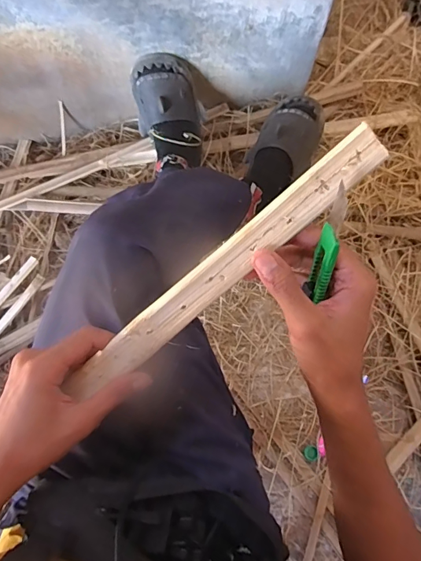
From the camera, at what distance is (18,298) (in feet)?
3.158

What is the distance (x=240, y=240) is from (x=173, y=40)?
2.267ft

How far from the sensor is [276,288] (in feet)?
1.013

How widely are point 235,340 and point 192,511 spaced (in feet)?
1.764

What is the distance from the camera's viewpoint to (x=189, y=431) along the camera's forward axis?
551mm

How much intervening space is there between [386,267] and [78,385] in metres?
0.772

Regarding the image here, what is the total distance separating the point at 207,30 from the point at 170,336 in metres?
0.709

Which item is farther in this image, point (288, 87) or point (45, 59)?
point (288, 87)

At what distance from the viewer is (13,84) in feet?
3.001

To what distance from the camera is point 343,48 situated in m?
1.069

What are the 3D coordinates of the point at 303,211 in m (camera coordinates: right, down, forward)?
(0.068, -0.050, 0.303)

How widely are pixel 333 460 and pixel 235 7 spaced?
2.544 ft

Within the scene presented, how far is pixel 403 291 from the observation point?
0.921 m

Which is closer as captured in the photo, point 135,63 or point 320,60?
point 135,63

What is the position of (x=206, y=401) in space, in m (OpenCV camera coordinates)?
(-0.006, 0.167, 0.573)

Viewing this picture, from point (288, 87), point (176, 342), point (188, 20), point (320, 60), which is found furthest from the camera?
point (320, 60)

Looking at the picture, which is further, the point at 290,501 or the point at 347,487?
the point at 290,501

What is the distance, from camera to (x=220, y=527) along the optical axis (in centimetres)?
42.9

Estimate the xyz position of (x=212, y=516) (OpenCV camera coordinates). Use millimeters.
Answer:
(2, 246, 435)

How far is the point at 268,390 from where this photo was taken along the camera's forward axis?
936 millimetres

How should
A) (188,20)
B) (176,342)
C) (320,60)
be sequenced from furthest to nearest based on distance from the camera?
(320,60) → (188,20) → (176,342)

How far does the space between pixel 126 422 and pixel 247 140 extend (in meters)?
0.726

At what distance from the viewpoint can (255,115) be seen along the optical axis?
1.001m
